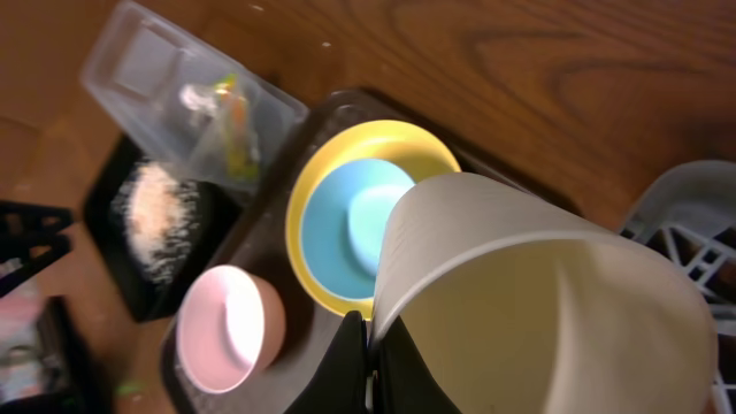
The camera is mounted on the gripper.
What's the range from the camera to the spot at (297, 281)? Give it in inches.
15.4
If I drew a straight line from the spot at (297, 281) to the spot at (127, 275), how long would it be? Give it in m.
0.284
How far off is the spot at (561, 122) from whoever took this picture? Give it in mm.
301
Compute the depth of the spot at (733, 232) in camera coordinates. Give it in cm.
21.5
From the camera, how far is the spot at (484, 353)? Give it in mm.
134
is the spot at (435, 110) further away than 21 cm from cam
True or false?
True.
